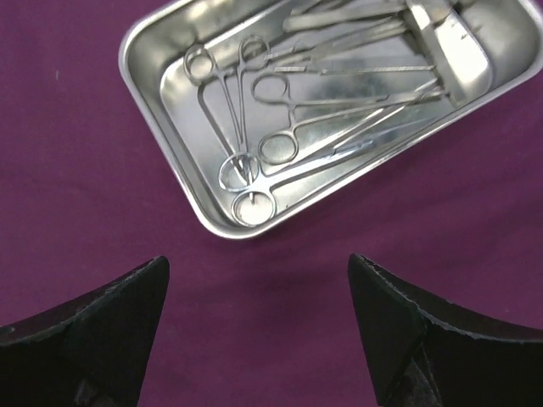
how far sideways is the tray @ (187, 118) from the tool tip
Left 5.7 centimeters.
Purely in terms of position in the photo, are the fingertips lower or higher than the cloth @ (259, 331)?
Higher.
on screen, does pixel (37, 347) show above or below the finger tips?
Below.
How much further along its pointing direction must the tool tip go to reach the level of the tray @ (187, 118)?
Approx. 13.3 centimeters.
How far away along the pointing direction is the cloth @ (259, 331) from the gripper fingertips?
Approx. 0.6 centimeters.
